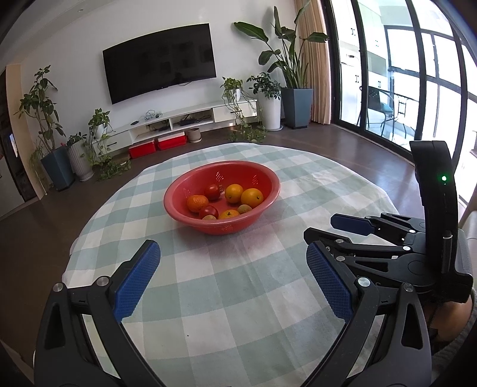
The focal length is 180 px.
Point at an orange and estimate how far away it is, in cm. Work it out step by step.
Position in the image: (252, 196)
Opposite edges: (249, 205), (256, 188)
Span in the image = √((256 − 249)² + (205 − 188)²) = 18 px
Real span ≈ 3.2 cm
Distance = focal length × real span ÷ span in the image = 180 × 3.2 ÷ 18 = 32.0 cm
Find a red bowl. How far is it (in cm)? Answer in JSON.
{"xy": [250, 175], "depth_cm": 36.6}
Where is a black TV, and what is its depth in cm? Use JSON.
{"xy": [166, 58], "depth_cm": 163.1}
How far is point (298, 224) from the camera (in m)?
0.29
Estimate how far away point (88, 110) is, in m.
1.63
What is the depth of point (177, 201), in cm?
31.9
